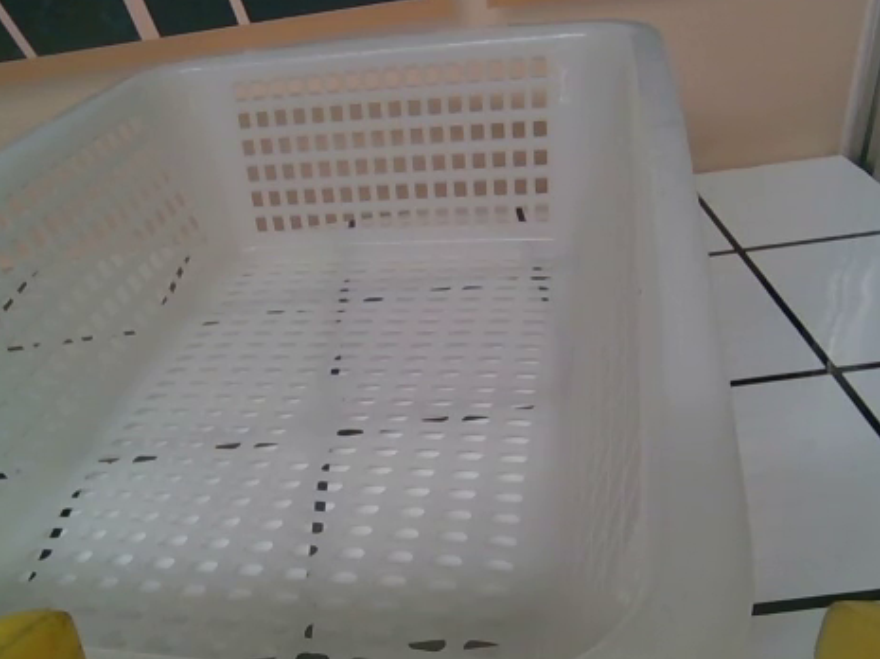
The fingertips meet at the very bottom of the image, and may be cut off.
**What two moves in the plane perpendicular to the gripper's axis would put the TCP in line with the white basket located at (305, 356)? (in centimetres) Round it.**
left by 6cm; down by 7cm

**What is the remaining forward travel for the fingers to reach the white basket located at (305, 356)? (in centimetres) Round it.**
24cm

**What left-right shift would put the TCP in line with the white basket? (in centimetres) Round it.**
left by 6cm

